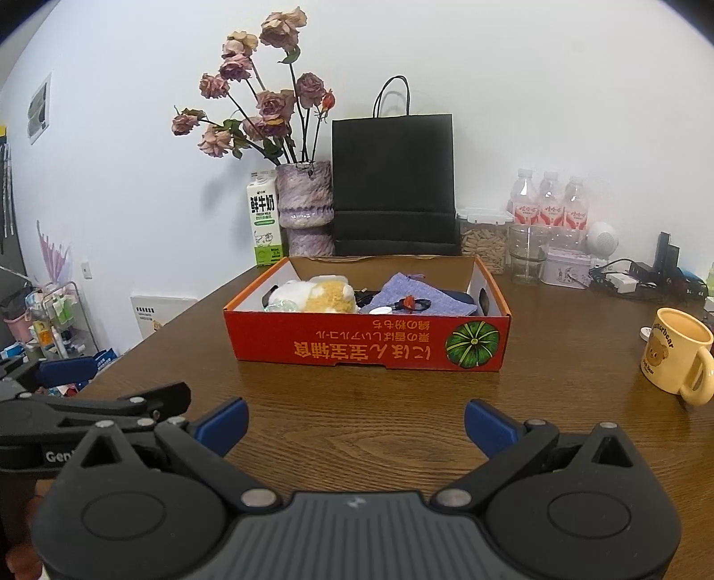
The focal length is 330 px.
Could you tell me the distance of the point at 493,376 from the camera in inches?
13.78

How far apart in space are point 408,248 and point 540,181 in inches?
13.92

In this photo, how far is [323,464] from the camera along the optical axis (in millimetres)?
261

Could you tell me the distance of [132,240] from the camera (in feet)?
3.45

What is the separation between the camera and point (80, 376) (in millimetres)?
183

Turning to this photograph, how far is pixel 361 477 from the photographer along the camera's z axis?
0.809 feet

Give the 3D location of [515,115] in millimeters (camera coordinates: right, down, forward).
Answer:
(351, -462, 573)

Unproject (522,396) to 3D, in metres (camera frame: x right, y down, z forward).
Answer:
(0.174, 0.079, 0.315)

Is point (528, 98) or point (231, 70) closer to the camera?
point (231, 70)

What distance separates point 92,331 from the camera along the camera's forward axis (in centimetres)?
144.6

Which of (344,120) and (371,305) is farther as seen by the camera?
(344,120)

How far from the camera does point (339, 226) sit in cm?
69.8

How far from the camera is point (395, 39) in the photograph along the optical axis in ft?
1.83

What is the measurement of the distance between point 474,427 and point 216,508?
0.10m

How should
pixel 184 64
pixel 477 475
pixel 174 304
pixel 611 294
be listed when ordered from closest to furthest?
pixel 477 475 < pixel 611 294 < pixel 184 64 < pixel 174 304

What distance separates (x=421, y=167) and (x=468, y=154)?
0.513 feet

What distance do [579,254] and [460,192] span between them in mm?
303
